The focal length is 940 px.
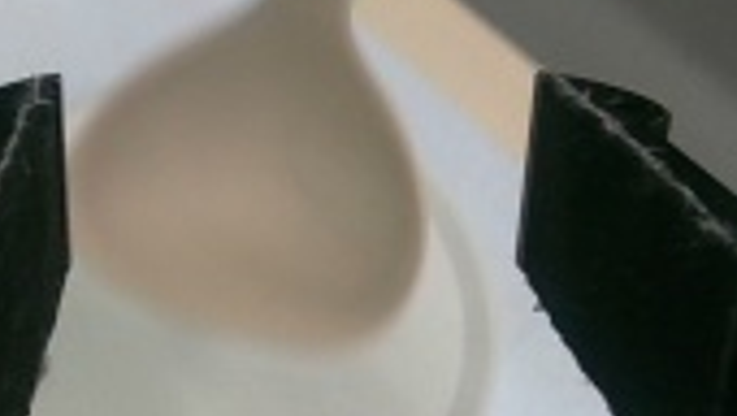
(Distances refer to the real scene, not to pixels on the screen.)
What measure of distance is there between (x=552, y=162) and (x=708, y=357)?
3.1 cm

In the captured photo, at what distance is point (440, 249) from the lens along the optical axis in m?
0.392

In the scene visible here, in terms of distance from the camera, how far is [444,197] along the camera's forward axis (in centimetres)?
40.7

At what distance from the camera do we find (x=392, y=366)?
1.183 ft

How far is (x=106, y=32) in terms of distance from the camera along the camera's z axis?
1.387 feet

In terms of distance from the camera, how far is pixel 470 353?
0.372 meters

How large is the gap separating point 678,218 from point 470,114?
379 mm

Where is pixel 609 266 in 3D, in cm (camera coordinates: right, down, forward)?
(2.2, 0.5, 9.5)

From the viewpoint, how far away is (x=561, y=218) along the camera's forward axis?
104mm

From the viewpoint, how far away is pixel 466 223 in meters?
0.402

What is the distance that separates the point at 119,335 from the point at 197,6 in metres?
0.182

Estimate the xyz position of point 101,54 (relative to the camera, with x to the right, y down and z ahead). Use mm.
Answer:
(-122, -70, 416)

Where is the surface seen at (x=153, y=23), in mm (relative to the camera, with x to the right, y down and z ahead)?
(-102, -88, 434)

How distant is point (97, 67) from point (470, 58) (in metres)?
0.188

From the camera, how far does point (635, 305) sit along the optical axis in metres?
0.092

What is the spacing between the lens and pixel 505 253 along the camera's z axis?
0.416 metres

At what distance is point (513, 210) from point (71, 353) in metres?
0.203
